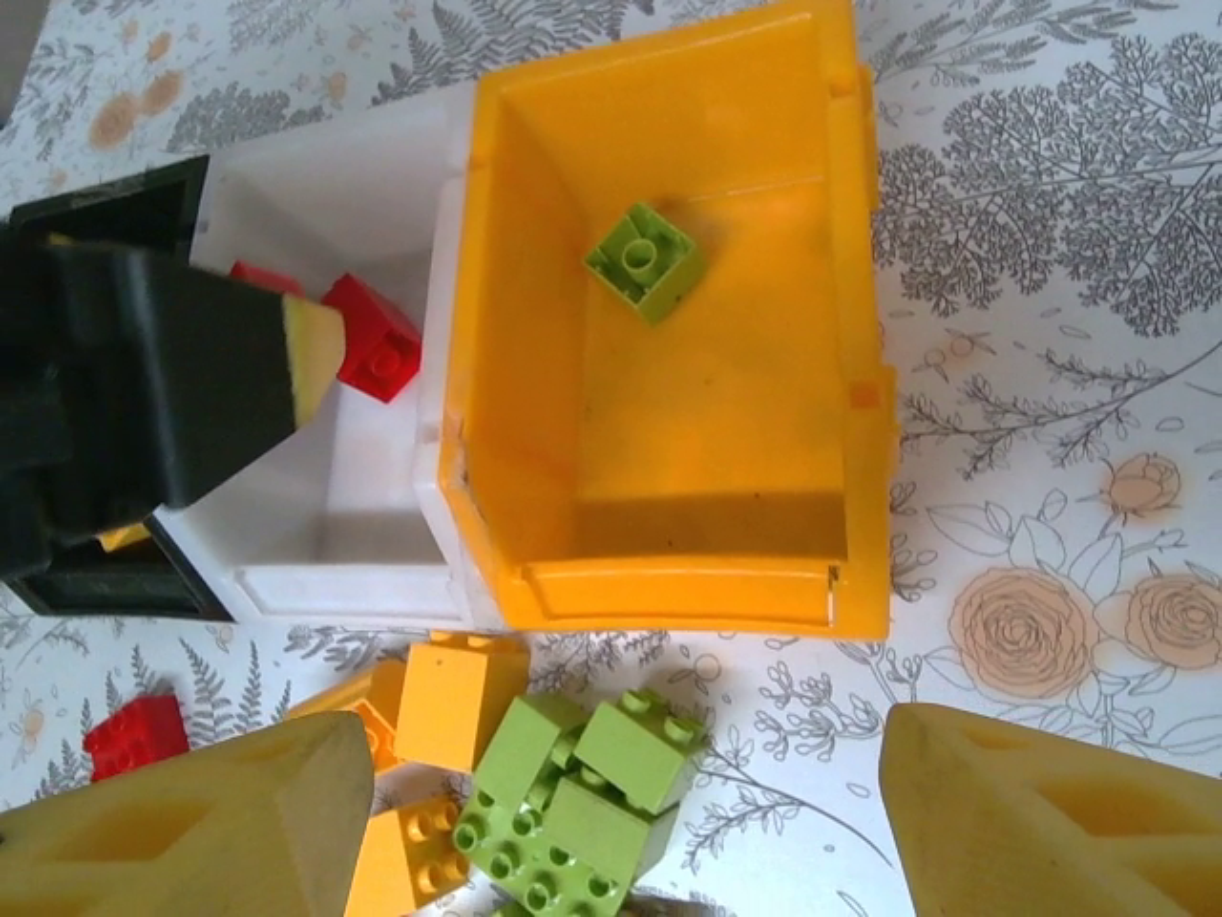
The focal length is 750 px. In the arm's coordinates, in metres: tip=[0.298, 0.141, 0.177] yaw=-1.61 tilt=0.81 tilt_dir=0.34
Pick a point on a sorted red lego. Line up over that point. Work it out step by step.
Sorted red lego: pixel (384, 339)
Going straight down, the gripper lands at: (810, 706)
Gap right in the picture ~ -0.151 m
Gap up in the picture ~ 0.144 m
Picture right, in the arm's axes = (cos(yaw), sin(yaw)) = (cos(-1.61), sin(-1.61)) = (-0.039, -0.999)
Picture up, in the arm's axes = (-sin(yaw), cos(yaw)) = (0.999, -0.039)
Move = gap right * picture right + gap up * picture up = -0.151 * (-0.039, -0.999) + 0.144 * (0.999, -0.039) = (0.150, 0.145) m
Target = tip + move = (0.298, 0.141) + (0.150, 0.145) = (0.448, 0.286) m
Length of the move = sqrt(0.150**2 + 0.145**2) = 0.209 m
Lined up already (within 0.02 m)? 0.209 >= 0.02, so no
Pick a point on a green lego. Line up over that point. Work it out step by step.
Green lego: pixel (646, 258)
Going straight down, the gripper lands at: (810, 706)
Gap right in the picture ~ -0.041 m
Gap up in the picture ~ 0.161 m
Picture right, in the arm's axes = (cos(yaw), sin(yaw)) = (cos(-1.61), sin(-1.61)) = (-0.039, -0.999)
Picture up, in the arm's axes = (-sin(yaw), cos(yaw)) = (0.999, -0.039)
Move = gap right * picture right + gap up * picture up = -0.041 * (-0.039, -0.999) + 0.161 * (0.999, -0.039) = (0.162, 0.035) m
Target = tip + move = (0.298, 0.141) + (0.162, 0.035) = (0.460, 0.176) m
Length of the move = sqrt(0.162**2 + 0.035**2) = 0.166 m
Lined up already (within 0.02 m)? 0.166 >= 0.02, so no
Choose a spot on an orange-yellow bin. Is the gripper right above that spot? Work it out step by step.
Orange-yellow bin: pixel (680, 472)
Going straight down, the gripper lands at: (810, 706)
Gap right in the picture ~ -0.037 m
Gap up in the picture ~ 0.081 m
Picture right, in the arm's axes = (cos(yaw), sin(yaw)) = (cos(-1.61), sin(-1.61)) = (-0.039, -0.999)
Picture up, in the arm's axes = (-sin(yaw), cos(yaw)) = (0.999, -0.039)
Move = gap right * picture right + gap up * picture up = -0.037 * (-0.039, -0.999) + 0.081 * (0.999, -0.039) = (0.082, 0.034) m
Target = tip + move = (0.298, 0.141) + (0.082, 0.034) = (0.380, 0.175) m
Length of the move = sqrt(0.082**2 + 0.034**2) = 0.089 m
Lined up (within 0.02 m)? 0.089 >= 0.02, so no
